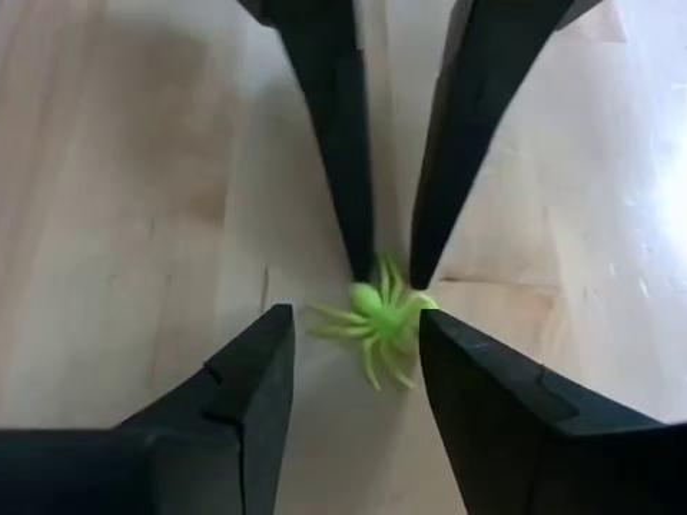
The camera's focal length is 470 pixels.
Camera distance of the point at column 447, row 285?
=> 117 millimetres
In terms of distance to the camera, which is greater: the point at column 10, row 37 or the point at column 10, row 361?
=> The point at column 10, row 37
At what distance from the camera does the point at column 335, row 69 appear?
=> 87 millimetres
